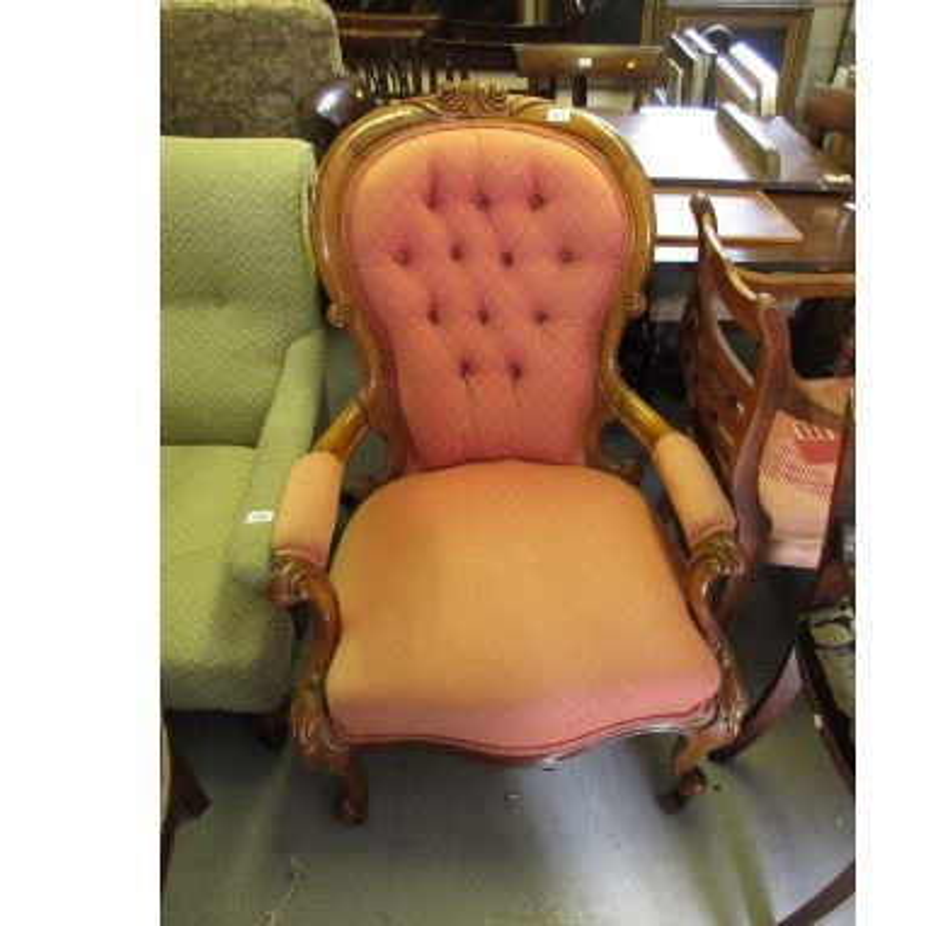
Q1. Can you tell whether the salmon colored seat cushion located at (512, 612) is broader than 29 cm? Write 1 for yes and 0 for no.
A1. 1

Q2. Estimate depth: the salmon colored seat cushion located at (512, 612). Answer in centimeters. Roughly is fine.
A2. Looks like 136 cm.

